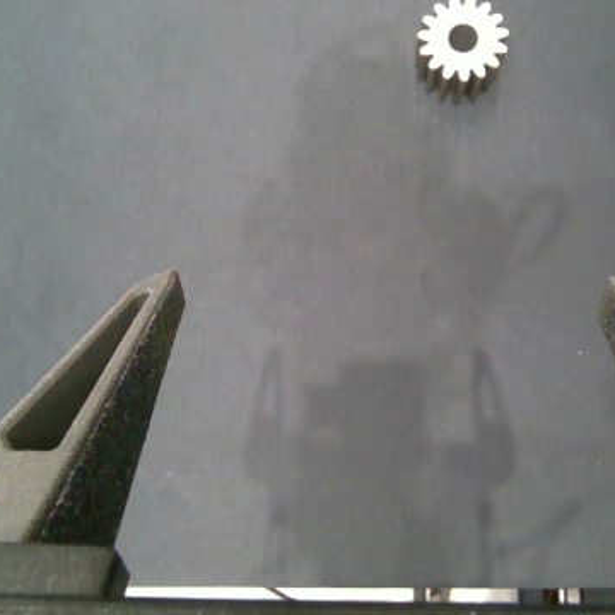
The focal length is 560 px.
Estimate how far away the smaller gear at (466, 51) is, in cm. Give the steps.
Actual size ≈ 4.2 cm
Edge pixels: (417, 51), (506, 51)
Apparent size = 506 − 417 = 89 px
Distance = focal length × actual size ÷ apparent size = 560 × 4.2 ÷ 89 = 26.4 cm
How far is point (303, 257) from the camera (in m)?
0.284
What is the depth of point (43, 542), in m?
0.066
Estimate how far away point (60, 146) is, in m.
0.296
